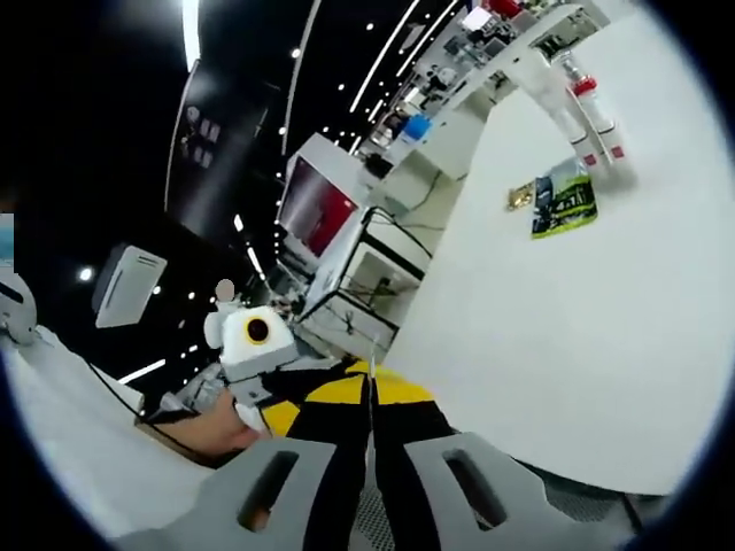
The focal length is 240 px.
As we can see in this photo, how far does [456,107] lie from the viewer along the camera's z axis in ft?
7.225

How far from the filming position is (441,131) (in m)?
2.431

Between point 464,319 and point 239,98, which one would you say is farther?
point 239,98

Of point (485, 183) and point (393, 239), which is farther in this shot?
point (393, 239)

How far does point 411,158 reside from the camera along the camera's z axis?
11.317ft

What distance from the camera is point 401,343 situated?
1.513 feet

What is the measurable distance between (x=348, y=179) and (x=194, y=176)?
13.351 ft

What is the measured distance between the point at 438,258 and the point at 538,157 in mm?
332

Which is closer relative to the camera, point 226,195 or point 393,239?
point 226,195

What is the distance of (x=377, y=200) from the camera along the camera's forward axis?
4.350 m

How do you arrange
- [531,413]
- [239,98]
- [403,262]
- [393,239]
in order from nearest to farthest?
[531,413], [239,98], [403,262], [393,239]

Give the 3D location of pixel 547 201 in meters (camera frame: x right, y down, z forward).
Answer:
(0.285, -0.113, 0.303)

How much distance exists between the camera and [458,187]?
9.205ft

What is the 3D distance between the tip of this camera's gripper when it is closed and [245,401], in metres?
0.119

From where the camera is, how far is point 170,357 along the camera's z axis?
365.3 cm

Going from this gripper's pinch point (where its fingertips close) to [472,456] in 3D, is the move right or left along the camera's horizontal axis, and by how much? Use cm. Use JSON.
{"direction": "right", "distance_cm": 2.0}

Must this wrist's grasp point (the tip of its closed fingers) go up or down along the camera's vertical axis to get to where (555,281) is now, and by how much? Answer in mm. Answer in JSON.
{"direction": "up", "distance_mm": 43}

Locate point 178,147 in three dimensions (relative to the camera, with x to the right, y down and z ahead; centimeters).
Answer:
(-61.2, -39.8, 51.9)

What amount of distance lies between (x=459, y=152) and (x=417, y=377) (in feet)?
9.533

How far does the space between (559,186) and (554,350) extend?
10.62 inches

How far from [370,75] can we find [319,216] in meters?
5.254

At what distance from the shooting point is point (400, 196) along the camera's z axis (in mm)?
3785

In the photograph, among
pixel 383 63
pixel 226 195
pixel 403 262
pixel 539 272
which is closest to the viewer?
pixel 539 272

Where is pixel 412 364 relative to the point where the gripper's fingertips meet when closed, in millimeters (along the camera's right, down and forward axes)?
(61, 102, 259)

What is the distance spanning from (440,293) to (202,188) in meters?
0.762

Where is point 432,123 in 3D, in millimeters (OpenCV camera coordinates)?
(822, -1956, 2702)

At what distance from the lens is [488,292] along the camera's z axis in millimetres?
333
